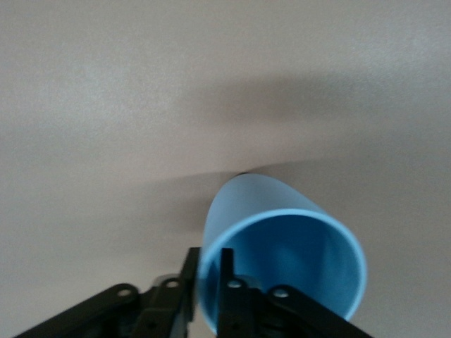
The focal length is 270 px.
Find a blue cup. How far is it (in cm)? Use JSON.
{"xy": [285, 241], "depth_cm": 20.5}
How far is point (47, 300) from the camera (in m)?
0.24
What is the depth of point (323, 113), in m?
0.21
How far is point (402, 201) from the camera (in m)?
0.23
